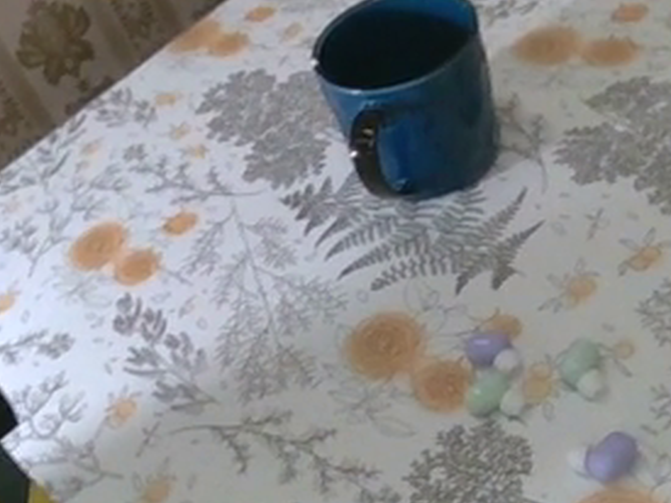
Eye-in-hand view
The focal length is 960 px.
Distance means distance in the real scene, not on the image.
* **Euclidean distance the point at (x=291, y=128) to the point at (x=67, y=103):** 267 mm
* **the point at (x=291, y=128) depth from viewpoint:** 617 mm
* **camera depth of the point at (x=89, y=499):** 461 mm
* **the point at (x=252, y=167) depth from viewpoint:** 601 mm
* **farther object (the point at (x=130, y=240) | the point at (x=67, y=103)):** the point at (x=67, y=103)
